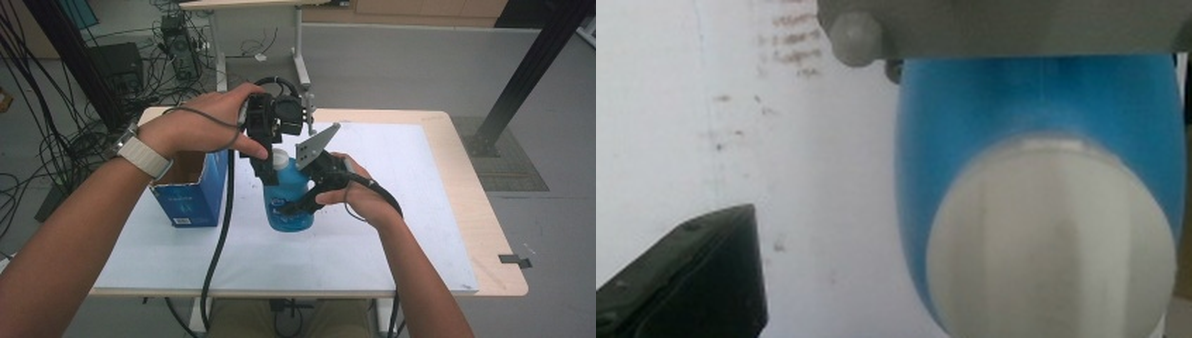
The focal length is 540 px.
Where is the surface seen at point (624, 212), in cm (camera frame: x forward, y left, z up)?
(38.2, 18.2, -3.0)

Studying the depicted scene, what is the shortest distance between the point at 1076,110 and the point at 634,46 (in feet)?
1.094

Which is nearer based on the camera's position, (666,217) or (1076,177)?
(1076,177)

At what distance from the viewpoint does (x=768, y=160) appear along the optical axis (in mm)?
360

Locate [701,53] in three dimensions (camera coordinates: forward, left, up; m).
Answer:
(0.356, 0.121, 0.073)

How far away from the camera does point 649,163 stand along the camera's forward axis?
373mm

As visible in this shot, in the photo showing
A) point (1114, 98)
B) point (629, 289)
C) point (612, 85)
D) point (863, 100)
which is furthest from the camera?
point (612, 85)

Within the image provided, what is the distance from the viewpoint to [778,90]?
352 millimetres

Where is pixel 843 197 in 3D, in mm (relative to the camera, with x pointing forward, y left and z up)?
(356, 32, -19)

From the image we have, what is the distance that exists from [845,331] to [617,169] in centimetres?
18.8

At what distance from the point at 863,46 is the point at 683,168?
311 millimetres

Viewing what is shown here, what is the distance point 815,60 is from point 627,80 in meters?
0.126

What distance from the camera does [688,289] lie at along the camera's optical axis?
3.04 inches

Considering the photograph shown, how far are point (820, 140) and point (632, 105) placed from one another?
0.127m

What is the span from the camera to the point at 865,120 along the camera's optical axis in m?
0.346

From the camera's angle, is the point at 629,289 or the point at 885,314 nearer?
the point at 629,289

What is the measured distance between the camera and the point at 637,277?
0.076 metres

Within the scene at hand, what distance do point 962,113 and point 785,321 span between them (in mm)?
302

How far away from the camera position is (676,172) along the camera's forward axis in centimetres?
37.1

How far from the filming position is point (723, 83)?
1.171 feet

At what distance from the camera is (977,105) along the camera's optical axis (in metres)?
0.110

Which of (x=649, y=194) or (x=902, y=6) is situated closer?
(x=902, y=6)

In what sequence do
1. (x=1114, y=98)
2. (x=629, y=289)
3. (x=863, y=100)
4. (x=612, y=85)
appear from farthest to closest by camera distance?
1. (x=612, y=85)
2. (x=863, y=100)
3. (x=1114, y=98)
4. (x=629, y=289)
